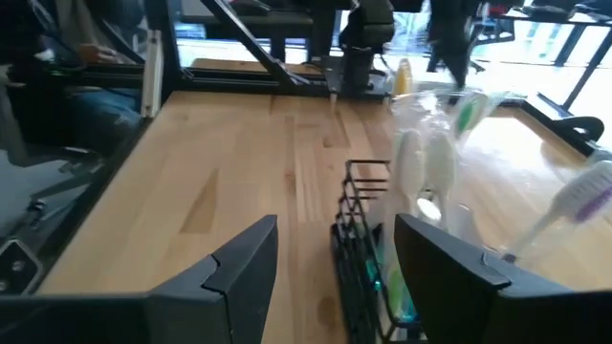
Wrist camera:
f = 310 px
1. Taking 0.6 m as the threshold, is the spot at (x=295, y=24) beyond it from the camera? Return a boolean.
True
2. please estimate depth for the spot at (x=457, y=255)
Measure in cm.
7.2 cm
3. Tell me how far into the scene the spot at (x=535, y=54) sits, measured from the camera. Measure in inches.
118.1 in
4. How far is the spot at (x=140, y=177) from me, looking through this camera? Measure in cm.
38.7 cm
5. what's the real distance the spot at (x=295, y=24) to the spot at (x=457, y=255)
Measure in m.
0.886 m
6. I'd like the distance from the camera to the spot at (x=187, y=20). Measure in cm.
77.4 cm
